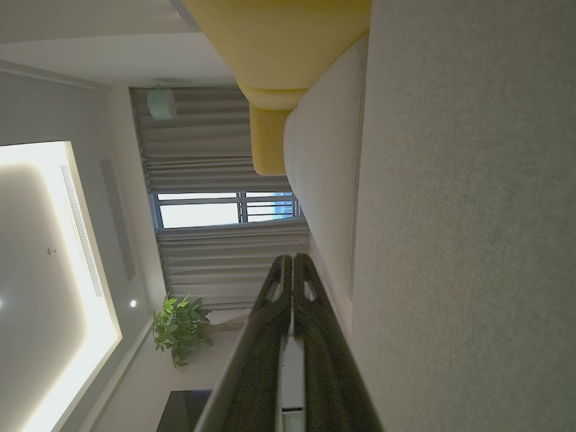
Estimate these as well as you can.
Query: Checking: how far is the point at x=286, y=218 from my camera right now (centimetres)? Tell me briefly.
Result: Along the camera's viewing axis, the point at x=286, y=218 is 405.0 centimetres out.
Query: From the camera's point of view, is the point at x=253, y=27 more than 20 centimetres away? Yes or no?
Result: yes
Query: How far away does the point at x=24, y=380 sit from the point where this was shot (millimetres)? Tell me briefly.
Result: In this image, the depth of the point at x=24, y=380 is roughly 2122 millimetres.
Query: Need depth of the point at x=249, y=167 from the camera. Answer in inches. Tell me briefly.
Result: The point at x=249, y=167 sits 149.2 inches from the camera.
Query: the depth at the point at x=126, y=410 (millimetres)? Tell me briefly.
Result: Along the camera's viewing axis, the point at x=126, y=410 is 2715 millimetres out.
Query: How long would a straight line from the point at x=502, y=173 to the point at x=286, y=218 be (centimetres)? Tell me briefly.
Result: The real-world distance between the point at x=502, y=173 and the point at x=286, y=218 is approximately 390.8 centimetres.
